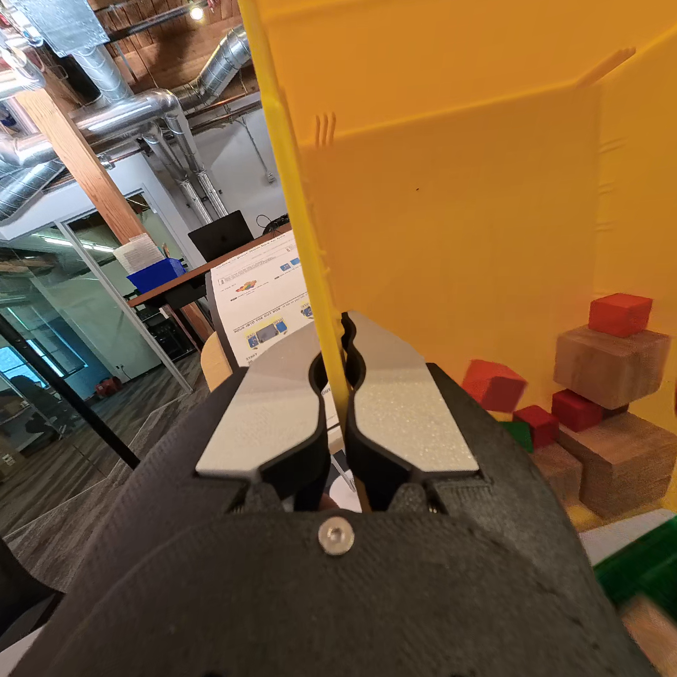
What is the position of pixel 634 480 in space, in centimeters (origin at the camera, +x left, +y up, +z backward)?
(-16.2, -7.7, -15.5)

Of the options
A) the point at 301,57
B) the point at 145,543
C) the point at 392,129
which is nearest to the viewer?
the point at 145,543

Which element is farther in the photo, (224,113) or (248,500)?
(224,113)

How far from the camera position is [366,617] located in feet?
0.133

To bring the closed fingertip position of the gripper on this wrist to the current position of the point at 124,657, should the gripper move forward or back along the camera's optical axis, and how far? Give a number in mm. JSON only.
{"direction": "back", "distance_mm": 106}

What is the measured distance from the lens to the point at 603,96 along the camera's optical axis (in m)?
0.148

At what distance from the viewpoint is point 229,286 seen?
493 millimetres

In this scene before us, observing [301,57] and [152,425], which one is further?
[152,425]

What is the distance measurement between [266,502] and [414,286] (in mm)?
141

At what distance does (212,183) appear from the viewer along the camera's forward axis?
3972mm

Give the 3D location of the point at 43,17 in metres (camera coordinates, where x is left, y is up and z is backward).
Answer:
(1.520, 1.657, -1.466)

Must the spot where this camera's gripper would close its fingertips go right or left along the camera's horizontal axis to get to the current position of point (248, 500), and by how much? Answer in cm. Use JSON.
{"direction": "left", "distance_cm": 1.9}

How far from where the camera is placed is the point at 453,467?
6.4 centimetres

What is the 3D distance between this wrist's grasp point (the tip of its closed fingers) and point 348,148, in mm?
88

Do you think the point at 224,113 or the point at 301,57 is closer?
the point at 301,57

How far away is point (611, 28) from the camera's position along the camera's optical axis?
0.124 m

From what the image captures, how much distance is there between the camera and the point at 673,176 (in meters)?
0.144

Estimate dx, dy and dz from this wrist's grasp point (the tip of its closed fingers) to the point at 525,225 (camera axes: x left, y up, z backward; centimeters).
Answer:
(-10.9, 5.6, -2.3)

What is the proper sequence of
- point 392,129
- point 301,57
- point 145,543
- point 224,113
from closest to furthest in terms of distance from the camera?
point 145,543
point 301,57
point 392,129
point 224,113

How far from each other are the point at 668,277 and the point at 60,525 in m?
3.541

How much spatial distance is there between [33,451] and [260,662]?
6.692 meters

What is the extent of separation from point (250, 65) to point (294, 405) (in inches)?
178.64

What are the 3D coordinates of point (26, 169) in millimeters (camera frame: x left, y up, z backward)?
(2763, 1493, -2513)

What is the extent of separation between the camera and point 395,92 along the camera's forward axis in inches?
5.17

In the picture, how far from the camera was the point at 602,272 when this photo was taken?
175 mm

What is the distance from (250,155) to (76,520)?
4492 mm

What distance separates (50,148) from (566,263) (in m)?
3.302
